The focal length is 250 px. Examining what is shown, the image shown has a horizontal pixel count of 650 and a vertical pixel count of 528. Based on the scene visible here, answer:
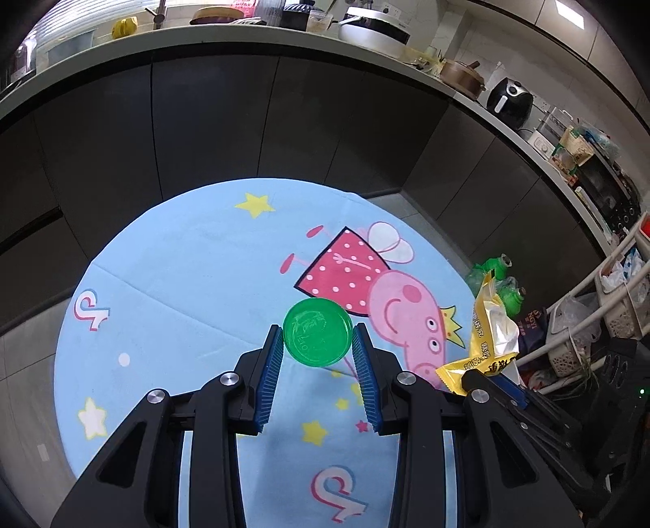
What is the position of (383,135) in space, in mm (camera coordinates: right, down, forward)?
(295, -627, 992)

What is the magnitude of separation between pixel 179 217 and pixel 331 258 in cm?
20.4

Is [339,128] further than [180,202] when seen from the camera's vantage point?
Yes

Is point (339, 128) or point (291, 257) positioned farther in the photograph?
point (339, 128)

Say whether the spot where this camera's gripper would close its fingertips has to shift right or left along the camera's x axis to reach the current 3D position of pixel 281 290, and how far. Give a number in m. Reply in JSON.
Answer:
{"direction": "left", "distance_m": 0.040}

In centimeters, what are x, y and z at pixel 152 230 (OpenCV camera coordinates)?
(-20.7, -5.3, 25.8)

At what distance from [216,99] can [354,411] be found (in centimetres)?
72.3

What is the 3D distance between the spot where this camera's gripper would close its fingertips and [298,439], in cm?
12.3

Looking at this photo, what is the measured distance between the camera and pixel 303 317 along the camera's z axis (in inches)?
4.62

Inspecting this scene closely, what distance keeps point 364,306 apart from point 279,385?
0.130 metres

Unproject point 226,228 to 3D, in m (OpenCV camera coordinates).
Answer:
(-0.114, -0.055, 0.290)

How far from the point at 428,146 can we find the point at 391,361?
151.9 cm

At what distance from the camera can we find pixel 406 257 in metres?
0.344

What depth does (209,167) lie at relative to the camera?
670mm

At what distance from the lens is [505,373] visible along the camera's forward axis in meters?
0.418

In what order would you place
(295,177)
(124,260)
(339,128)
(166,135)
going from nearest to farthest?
(124,260)
(166,135)
(339,128)
(295,177)

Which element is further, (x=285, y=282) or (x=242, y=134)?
(x=242, y=134)

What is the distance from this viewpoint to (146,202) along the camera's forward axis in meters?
0.613

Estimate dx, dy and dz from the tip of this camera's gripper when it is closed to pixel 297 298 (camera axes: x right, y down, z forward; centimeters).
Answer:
(-2.3, -0.8, 13.2)

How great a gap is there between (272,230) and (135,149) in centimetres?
52.7

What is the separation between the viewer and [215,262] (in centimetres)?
26.0

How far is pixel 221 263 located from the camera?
0.262 m

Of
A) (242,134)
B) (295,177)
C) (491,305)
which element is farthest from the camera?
(295,177)

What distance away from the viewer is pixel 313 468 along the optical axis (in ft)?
0.552

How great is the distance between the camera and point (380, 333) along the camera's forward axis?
264mm

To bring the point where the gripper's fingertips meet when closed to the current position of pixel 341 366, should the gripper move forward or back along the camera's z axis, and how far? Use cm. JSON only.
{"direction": "forward", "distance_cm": 10.1}

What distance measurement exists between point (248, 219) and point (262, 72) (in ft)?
1.692
